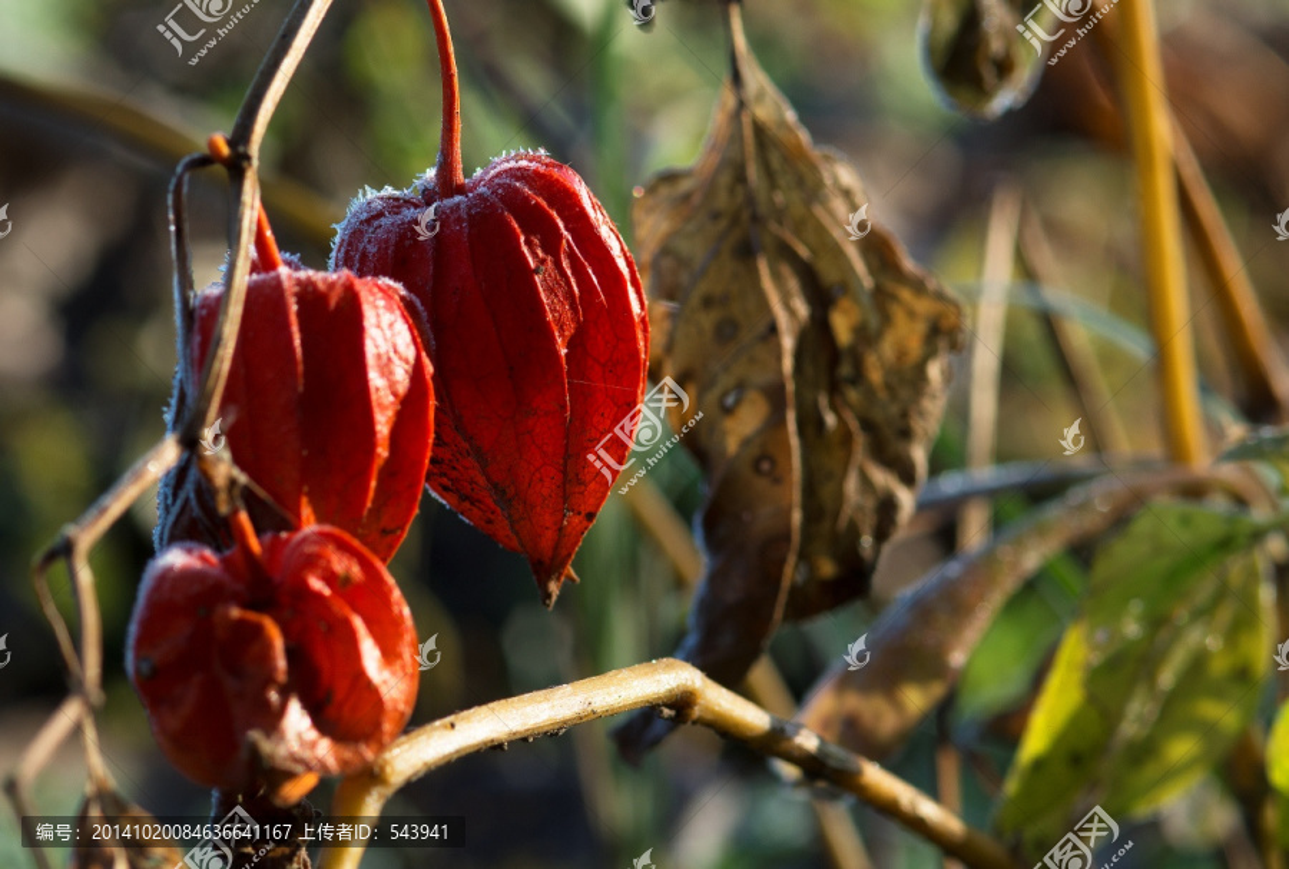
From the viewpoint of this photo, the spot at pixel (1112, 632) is 0.307 metres away.
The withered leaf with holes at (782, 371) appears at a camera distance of 0.283 metres.
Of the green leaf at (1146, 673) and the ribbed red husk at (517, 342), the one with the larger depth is the green leaf.
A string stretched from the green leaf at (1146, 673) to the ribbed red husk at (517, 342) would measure 0.138 metres.
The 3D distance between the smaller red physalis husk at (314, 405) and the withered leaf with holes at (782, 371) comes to 0.097 metres.
